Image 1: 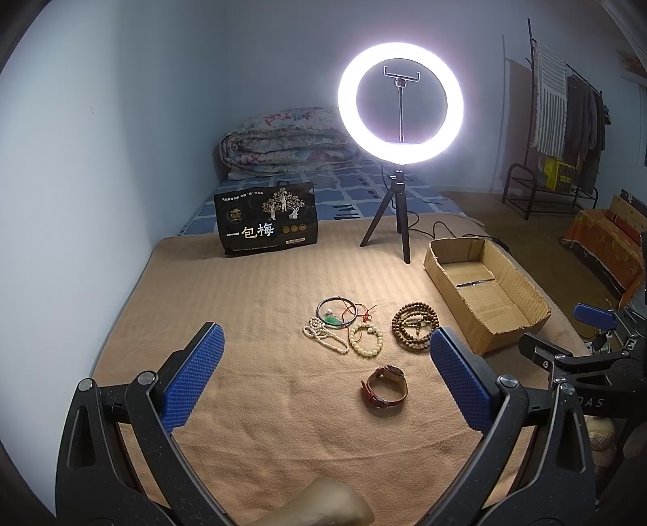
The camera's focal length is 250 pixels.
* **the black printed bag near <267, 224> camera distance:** 0.57 meters
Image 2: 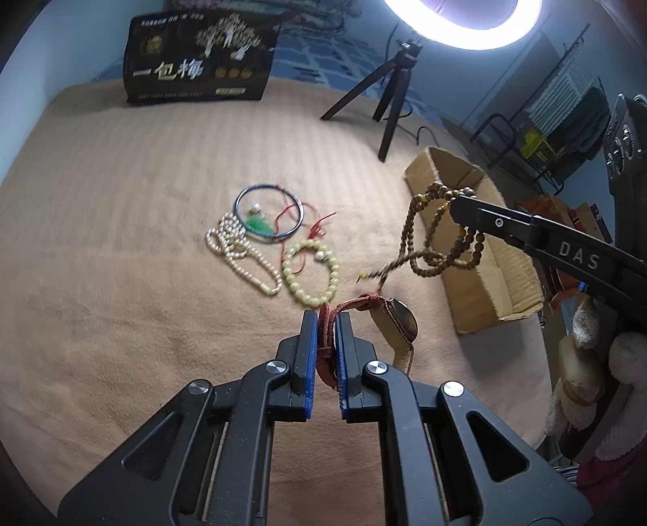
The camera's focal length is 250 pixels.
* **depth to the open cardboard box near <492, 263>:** 0.34 meters
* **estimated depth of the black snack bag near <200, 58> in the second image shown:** 0.24 meters
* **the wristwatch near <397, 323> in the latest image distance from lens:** 0.13 meters
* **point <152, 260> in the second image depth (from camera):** 0.18 meters
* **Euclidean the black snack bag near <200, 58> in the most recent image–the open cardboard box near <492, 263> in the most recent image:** 0.55 meters
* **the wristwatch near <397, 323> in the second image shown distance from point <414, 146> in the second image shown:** 0.41 meters
